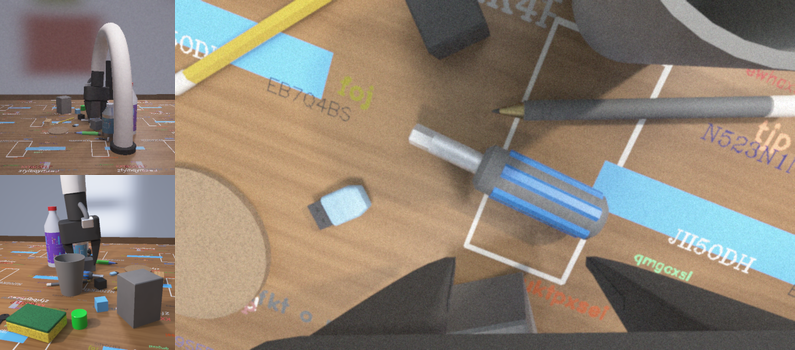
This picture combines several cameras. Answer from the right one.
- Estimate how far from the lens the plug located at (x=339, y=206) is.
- 7 inches.
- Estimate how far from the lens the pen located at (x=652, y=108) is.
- 6 inches.
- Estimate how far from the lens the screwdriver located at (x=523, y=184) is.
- 6 inches.
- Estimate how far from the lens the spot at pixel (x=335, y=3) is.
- 6 inches.
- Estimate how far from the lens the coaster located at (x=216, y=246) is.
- 7 inches.
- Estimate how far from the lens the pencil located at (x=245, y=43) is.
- 6 inches.
